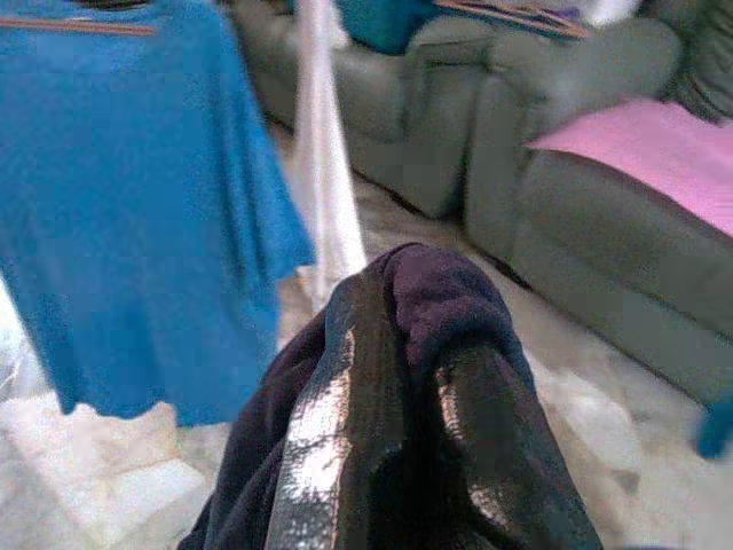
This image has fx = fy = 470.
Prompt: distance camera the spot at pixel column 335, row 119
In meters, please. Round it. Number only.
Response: 0.75

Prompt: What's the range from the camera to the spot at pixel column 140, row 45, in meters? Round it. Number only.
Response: 0.47

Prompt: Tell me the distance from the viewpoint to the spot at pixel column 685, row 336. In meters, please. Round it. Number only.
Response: 0.89

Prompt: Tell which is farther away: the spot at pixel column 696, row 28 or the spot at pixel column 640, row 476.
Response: spot at pixel column 696, row 28

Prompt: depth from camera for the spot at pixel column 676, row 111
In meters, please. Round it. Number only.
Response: 1.03

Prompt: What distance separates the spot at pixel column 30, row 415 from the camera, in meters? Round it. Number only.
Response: 0.89

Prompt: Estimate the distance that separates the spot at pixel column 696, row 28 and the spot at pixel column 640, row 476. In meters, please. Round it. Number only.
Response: 0.96

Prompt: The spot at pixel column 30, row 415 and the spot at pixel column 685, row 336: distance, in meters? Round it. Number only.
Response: 1.27

